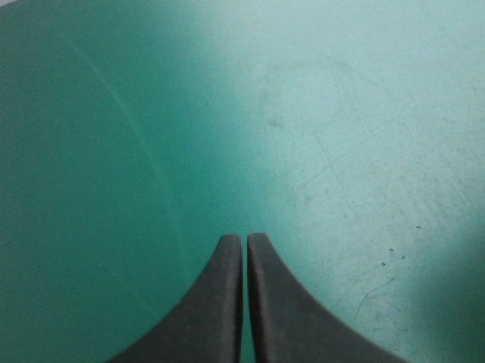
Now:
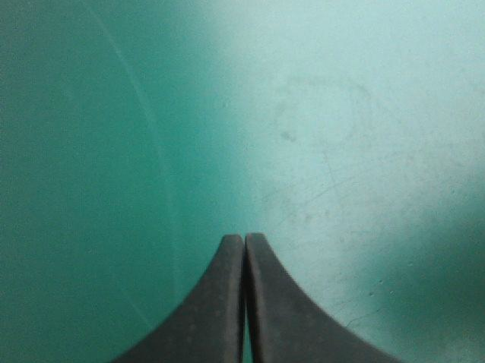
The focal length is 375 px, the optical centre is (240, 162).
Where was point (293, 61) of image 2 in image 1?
[270, 49]
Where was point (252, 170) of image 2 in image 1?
[245, 162]
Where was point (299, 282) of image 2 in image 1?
[309, 266]
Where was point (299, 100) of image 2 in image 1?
[282, 85]
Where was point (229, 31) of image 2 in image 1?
[202, 31]
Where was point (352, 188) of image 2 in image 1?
[348, 163]
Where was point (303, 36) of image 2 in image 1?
[276, 23]
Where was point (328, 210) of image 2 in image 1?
[327, 189]
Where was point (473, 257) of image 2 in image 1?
[483, 212]
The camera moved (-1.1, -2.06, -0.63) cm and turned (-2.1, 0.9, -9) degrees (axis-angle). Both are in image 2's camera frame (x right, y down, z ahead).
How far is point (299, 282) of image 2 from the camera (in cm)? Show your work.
Same point in image 1: (309, 266)
Lens distortion: small
Without the rotation = (309, 266) rotated by (2.1, -0.9, 9) degrees = (286, 260)
Disparity in y = 260 - 282 = -22 px
Pixels from centre = 260 - 162 = 98 px
Depth = (focal length × move down - pixels from centre × move ahead) / disparity = (375 × (-2.06) - 98 × (-0.63)) / (-22) = (-772.5 - (-61.74)) / (-22) = -710.76 / (-22) = 32.3 cm
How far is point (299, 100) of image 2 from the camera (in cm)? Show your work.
Same point in image 1: (282, 85)
Lens distortion: small
Without the rotation = (282, 85) rotated by (2.1, -0.9, 9) degrees = (289, 78)
Disparity in y = 78 - 100 = -22 px
Pixels from centre = 78 - 162 = -84 px
Depth = (focal length × move down - pixels from centre × move ahead) / disparity = (375 × (-2.06) - (-84) × (-0.63)) / (-22) = (-772.5 - 52.92) / (-22) = -825.42 / (-22) = 37.5 cm
